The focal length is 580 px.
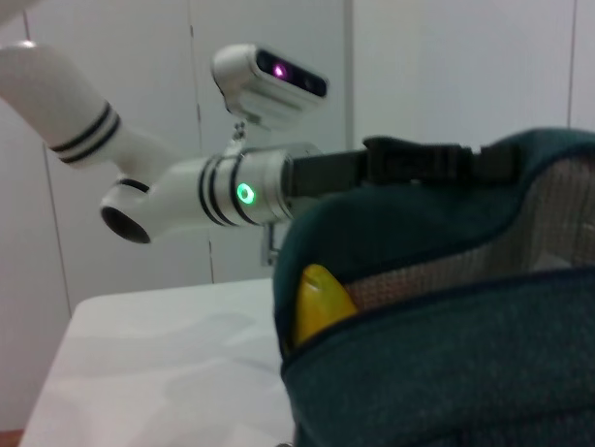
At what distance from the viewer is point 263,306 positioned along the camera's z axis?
676 mm

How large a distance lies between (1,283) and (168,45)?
26.89 inches

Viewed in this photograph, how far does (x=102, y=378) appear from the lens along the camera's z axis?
20.61 inches

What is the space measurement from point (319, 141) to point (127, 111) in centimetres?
42.6

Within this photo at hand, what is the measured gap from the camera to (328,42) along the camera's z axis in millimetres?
1266

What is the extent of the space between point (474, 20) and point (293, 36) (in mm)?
560

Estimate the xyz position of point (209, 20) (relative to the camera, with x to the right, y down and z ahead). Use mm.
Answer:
(-183, -423, 1239)

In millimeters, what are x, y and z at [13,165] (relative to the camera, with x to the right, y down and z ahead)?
(-626, -128, 1319)

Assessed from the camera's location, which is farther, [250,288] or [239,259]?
[239,259]

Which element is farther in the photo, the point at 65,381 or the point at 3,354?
the point at 3,354

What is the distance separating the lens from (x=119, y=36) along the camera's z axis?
123.9cm

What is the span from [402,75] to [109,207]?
26.97 inches

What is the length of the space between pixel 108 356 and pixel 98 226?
0.88m

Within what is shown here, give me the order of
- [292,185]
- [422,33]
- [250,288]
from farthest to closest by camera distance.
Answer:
1. [422,33]
2. [250,288]
3. [292,185]

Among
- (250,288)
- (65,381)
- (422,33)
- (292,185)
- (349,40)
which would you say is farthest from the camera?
(349,40)

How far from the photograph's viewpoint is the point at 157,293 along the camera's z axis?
717 mm

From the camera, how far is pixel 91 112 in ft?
1.46

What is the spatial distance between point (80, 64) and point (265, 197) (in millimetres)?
1016

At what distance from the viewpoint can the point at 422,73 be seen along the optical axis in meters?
0.93

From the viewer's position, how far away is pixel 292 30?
1.25 m

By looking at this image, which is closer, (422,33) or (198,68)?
(422,33)

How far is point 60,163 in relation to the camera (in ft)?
4.38

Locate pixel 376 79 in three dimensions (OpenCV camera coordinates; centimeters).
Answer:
(15.1, -27.6, 112.5)
